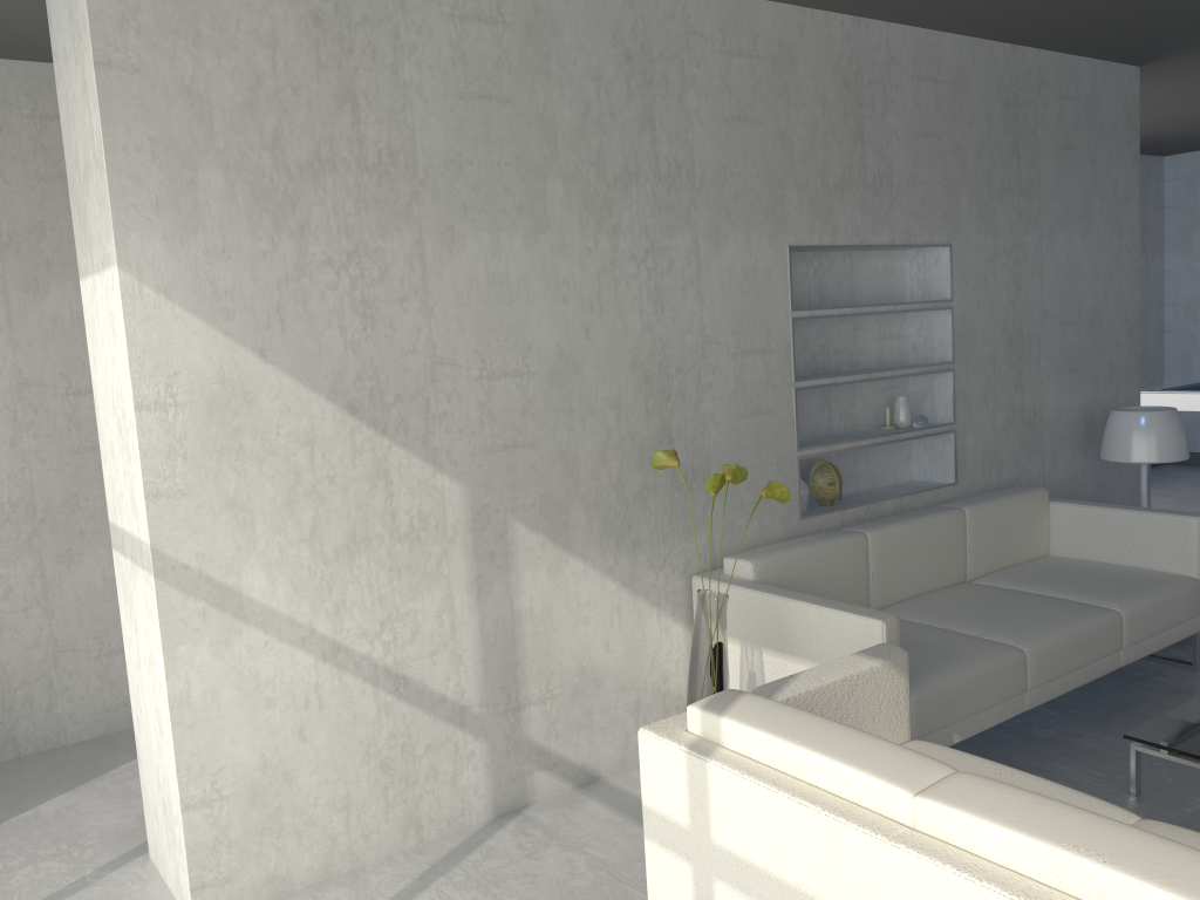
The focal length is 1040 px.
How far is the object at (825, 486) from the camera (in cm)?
401.0
